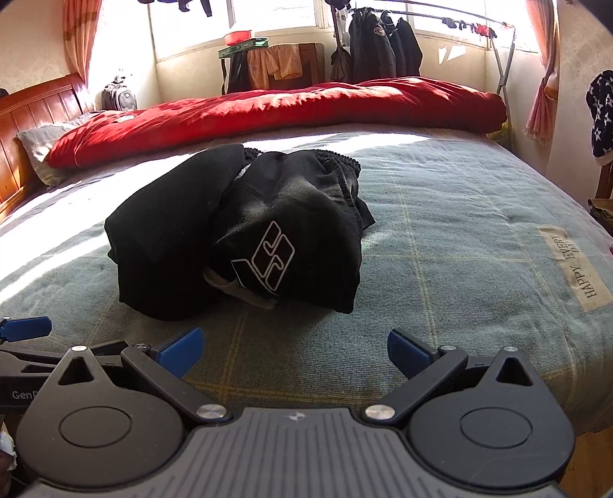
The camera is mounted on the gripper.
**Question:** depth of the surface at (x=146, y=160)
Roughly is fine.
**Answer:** 75 centimetres

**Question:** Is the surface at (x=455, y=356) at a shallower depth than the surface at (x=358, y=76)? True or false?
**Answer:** true

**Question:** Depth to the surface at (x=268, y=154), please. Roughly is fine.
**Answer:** 29 centimetres

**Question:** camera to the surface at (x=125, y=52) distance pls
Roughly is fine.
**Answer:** 154 centimetres

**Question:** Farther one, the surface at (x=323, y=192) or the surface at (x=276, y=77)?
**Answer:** the surface at (x=276, y=77)

